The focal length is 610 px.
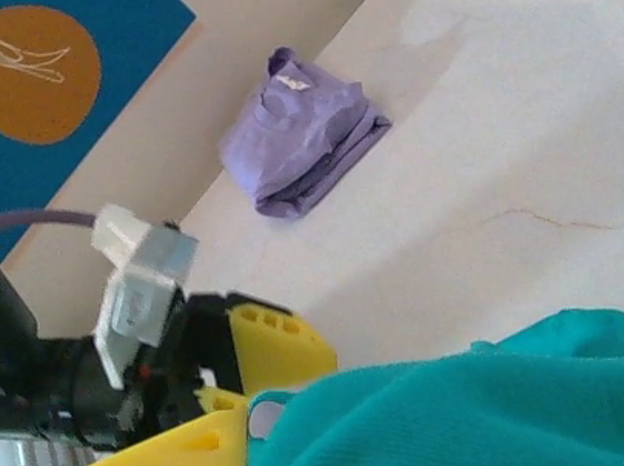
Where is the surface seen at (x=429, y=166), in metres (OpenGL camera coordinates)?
(0.097, 0.055, -0.518)

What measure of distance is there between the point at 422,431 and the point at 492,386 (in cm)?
1.6

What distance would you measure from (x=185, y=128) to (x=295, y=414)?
0.76 metres

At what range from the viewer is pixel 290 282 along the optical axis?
54.9 centimetres

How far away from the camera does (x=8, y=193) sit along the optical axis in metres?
0.70

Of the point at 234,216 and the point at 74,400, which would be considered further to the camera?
the point at 234,216

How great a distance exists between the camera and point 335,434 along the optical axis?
0.07 metres

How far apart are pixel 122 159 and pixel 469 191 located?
1.534ft

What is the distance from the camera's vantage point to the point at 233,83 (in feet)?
2.65

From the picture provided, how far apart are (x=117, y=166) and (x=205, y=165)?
0.396 ft

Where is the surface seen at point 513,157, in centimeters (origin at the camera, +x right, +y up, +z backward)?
(14.8, 5.6, -46.4)

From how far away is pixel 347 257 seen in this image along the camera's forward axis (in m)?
0.52

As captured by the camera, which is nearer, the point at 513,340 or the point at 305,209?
the point at 513,340

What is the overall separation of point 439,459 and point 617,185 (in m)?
0.38

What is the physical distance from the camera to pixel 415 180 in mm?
519

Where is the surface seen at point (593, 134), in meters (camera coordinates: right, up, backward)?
(0.190, 0.067, -0.430)

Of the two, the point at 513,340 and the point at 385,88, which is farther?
the point at 385,88

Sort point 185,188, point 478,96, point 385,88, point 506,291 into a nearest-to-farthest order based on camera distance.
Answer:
point 506,291
point 478,96
point 385,88
point 185,188

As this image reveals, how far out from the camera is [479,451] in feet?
0.21

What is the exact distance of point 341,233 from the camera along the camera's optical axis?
54.4 cm

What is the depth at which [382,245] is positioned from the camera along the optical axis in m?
0.50

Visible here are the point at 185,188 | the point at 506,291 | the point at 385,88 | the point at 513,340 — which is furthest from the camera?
the point at 185,188

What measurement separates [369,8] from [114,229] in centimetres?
57.4
